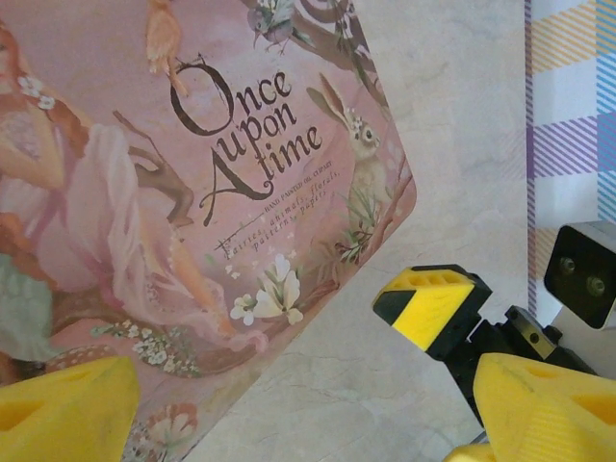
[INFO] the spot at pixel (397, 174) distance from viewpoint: 22.3 centimetres
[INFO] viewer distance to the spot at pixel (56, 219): 11.2 centimetres
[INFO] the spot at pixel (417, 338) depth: 24.6 centimetres
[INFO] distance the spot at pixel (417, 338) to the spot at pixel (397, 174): 10.7 centimetres
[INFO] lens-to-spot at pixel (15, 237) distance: 10.5 centimetres
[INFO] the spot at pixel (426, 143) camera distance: 39.8 centimetres
